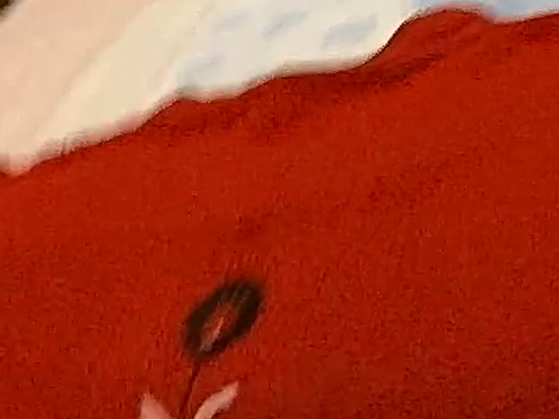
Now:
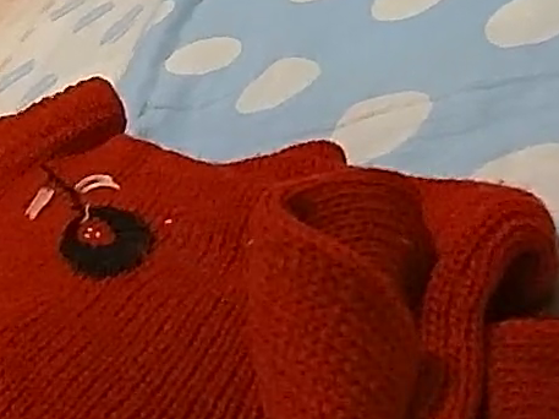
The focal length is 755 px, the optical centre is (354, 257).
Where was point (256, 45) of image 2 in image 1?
out of view
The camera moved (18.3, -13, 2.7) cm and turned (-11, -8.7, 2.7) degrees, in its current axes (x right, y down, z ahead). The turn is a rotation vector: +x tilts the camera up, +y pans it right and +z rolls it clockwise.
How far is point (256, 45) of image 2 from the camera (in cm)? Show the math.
Same point in image 1: out of view, so can't triangulate
Estimated depth ≈ 27.9 cm
